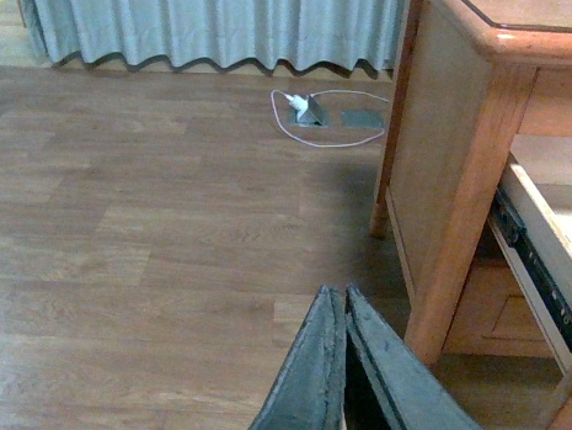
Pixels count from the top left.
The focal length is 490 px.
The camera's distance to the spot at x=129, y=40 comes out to 1662 millimeters.
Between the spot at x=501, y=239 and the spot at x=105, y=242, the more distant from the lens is the spot at x=105, y=242.
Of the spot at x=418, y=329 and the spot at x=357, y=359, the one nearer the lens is the spot at x=357, y=359.
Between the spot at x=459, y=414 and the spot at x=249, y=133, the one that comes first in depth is the spot at x=459, y=414.
